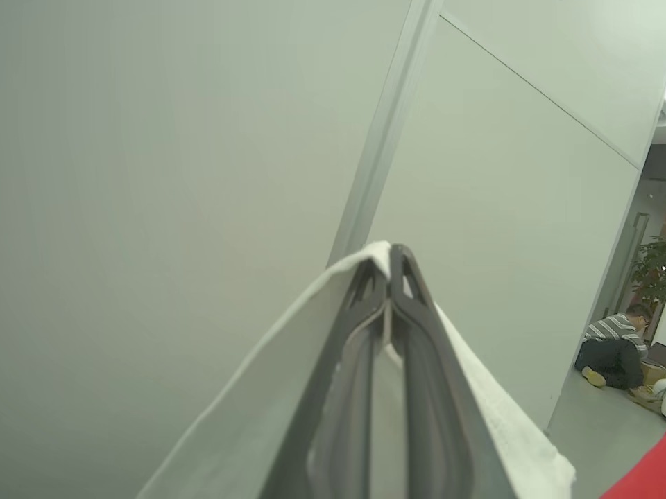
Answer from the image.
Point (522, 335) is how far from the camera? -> around 84.5 cm
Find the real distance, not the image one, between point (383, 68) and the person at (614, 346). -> around 285.6 cm
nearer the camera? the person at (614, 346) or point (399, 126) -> point (399, 126)
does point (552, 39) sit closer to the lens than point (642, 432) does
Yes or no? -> yes
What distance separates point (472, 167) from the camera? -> around 65.7 cm
